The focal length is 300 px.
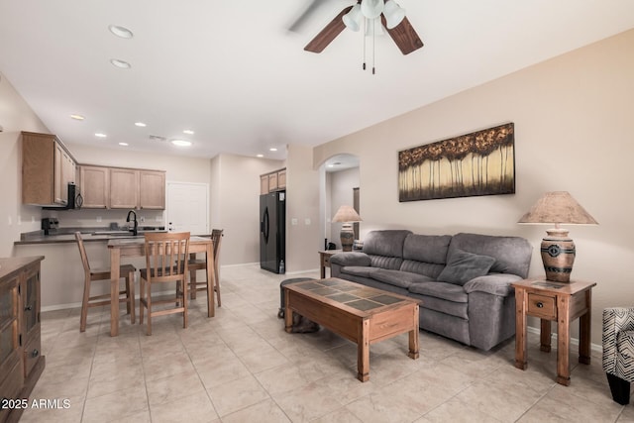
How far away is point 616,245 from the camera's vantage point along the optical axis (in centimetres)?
257

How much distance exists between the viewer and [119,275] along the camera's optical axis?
3184mm

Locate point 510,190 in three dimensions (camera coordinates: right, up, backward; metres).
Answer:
(2.08, 0.22, -3.20)

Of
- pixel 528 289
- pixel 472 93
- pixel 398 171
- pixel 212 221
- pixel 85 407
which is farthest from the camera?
pixel 212 221

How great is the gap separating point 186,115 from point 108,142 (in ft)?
8.95

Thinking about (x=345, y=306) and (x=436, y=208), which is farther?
(x=436, y=208)

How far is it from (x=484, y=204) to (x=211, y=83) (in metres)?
3.46

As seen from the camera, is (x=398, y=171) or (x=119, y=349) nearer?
(x=119, y=349)

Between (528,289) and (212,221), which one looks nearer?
(528,289)

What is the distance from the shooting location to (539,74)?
3018mm

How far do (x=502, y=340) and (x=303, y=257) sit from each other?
161 inches

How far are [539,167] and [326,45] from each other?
2466 millimetres

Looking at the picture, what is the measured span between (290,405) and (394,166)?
358 centimetres

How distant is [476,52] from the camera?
9.22 ft

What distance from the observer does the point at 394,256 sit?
4.02m

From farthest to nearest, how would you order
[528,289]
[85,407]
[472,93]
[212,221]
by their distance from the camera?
[212,221] → [472,93] → [528,289] → [85,407]

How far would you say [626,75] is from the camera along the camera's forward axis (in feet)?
8.27

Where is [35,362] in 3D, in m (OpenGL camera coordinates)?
(-1.99, -1.06, -2.10)

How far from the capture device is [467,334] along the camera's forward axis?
2609 mm

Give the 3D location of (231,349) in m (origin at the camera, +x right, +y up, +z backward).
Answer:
(-0.76, -1.23, -2.66)

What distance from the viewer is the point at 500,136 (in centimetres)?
330

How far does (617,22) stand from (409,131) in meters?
2.24

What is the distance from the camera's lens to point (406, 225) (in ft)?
14.4
